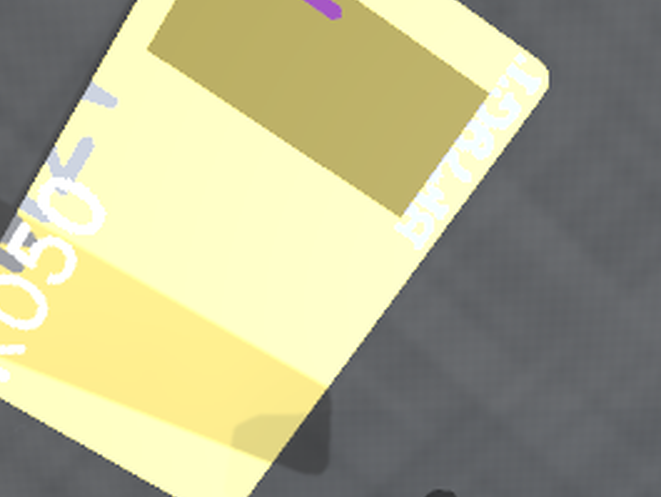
How much distance lies between the spot at column 337, row 325 and the card at pixel column 240, row 191, point to point, in inches? No need to be exact.
1 in.
Find the distance between the spot at column 215, row 38 and the camera.
Options: 5 in | 4 in
5 in
Quick sanity check: the card at pixel column 240, row 191 more than 12 in out from the camera?
Options: No | Yes
No
What distance is the spot at column 337, row 325 from the camera at?
Options: 54 in | 6 in | 25 in | 12 in
6 in
